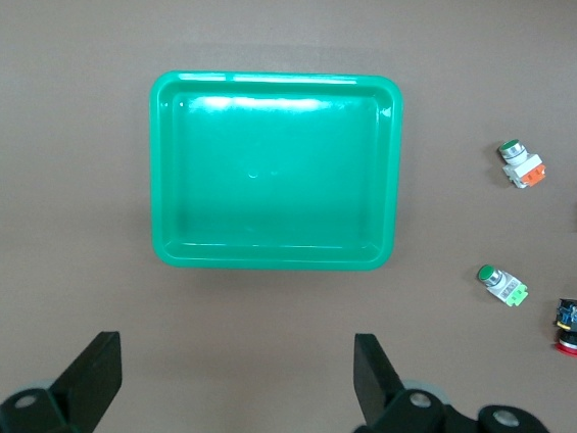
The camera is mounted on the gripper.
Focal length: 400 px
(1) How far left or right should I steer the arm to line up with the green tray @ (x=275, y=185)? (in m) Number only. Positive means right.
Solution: +0.026
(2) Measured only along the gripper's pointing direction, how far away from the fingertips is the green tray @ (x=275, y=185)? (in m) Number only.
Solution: 0.397
